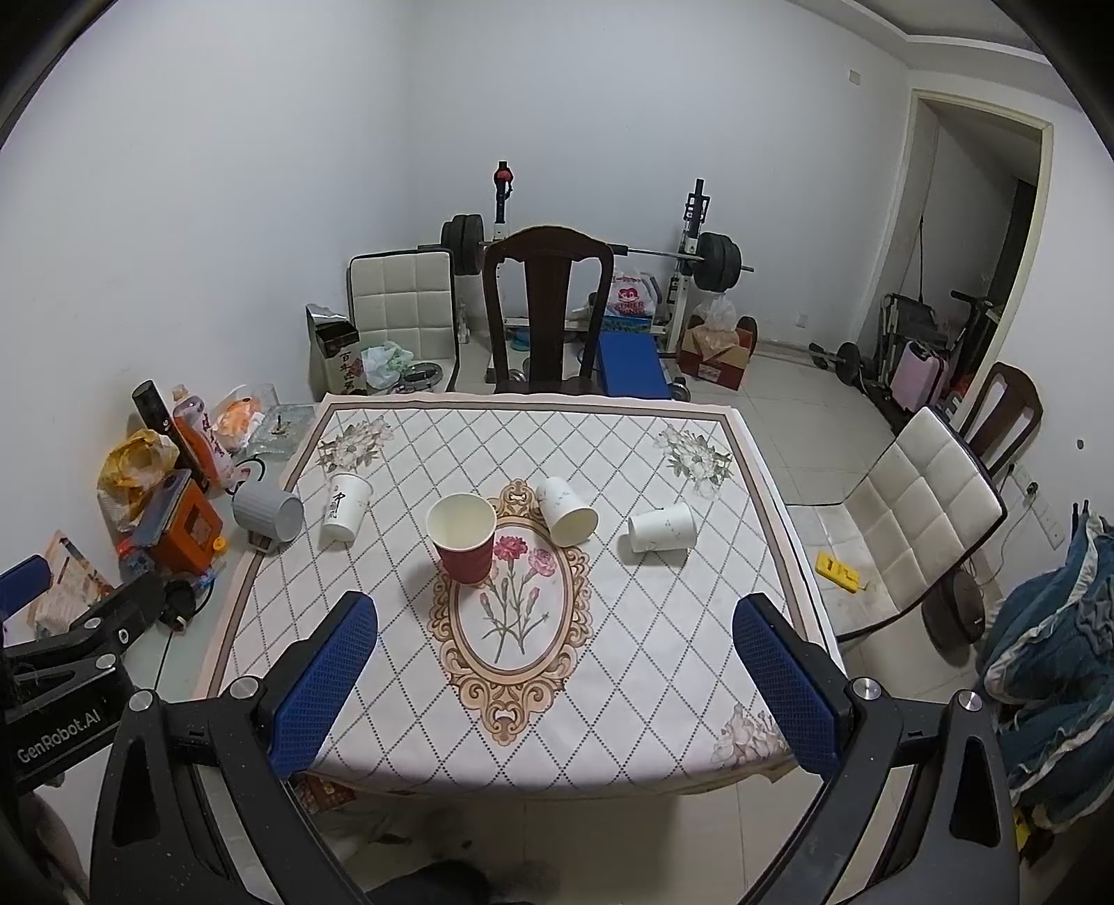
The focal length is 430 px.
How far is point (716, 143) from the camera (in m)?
1.688
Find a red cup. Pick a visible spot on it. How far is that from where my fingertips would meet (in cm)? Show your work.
Where the fingertips would meet: pixel (556, 591), depth: about 12.9 cm
Red cup: pixel (461, 520), depth: about 52.1 cm
Forward = object depth - fingertip depth = 52.1 - 12.9 = 39.2 cm
Right of the fingertips: about -11.4 cm
Down from the fingertips: about 2.2 cm
Distance = sqrt(forward^2 + right^2 + down^2) = sqrt(39.2^2 + (-11.4)^2 + 2.2^2) = 40.9 cm
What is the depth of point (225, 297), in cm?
71.2
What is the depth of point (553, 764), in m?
0.401
